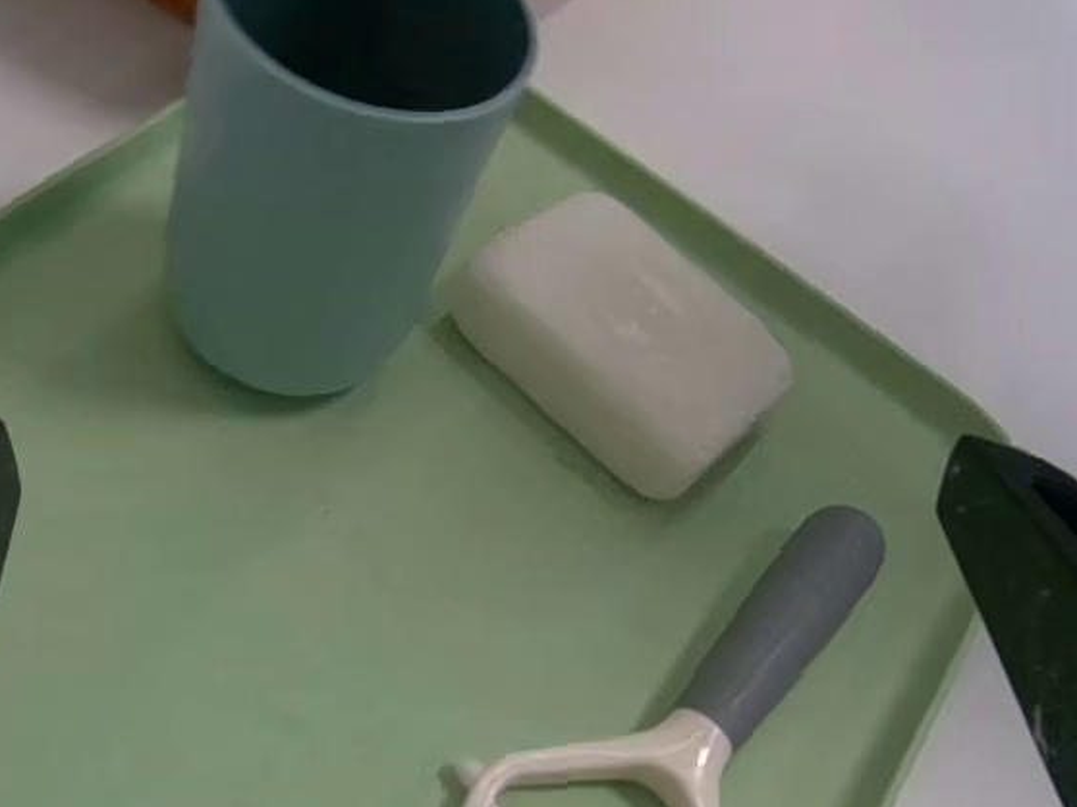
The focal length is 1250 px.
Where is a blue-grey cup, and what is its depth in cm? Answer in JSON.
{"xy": [346, 138], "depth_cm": 24.5}
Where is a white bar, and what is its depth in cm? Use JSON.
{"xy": [624, 340], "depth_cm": 33.3}
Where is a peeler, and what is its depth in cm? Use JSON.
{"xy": [674, 755], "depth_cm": 28.3}
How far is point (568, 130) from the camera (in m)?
0.406
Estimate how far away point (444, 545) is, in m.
0.317
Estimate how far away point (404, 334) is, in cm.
32.5
